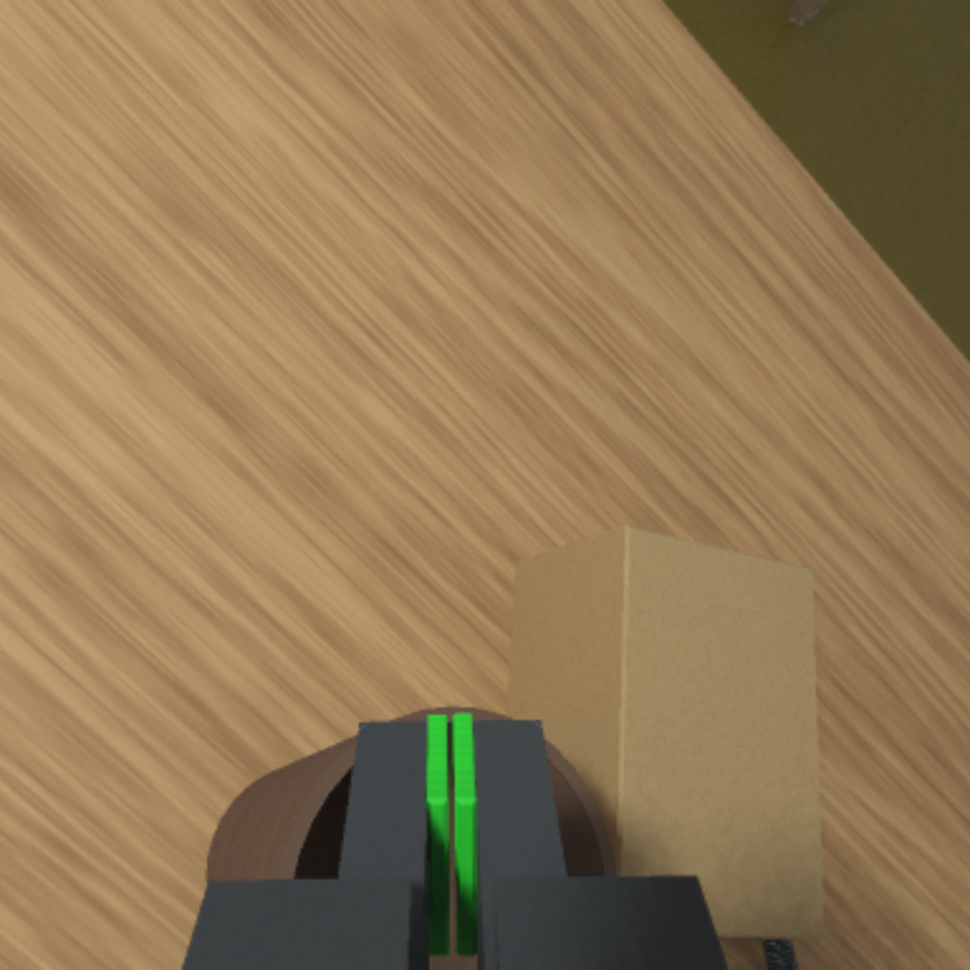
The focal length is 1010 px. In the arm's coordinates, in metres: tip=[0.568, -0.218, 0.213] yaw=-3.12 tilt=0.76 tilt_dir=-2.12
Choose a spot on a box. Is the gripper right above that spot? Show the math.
Box: pixel (683, 713)
Spot straight below the gripper: (182, 775)
Error right in the image ≈ 0.113 m
Error up in the image ≈ 0.015 m
Image right, in the arm's axes = (cos(yaw), sin(yaw)) = (cos(-3.12), sin(-3.12)) = (-1.000, -0.022)
Image up, in the arm's axes = (-sin(yaw), cos(yaw)) = (0.022, -1.000)
Move = error right · image right + error up · image up = 0.113 · (-1.000, -0.022) + 0.015 · (0.022, -1.000) = (-0.113, -0.017) m
New position = tip + move = (0.568, -0.218) + (-0.113, -0.017) = (0.455, -0.235) m
Length of the move = √((-0.113)² + (-0.017)²) = 0.114 m
Lined up (within 0.02 m)? 0.114 ≥ 0.02, so no
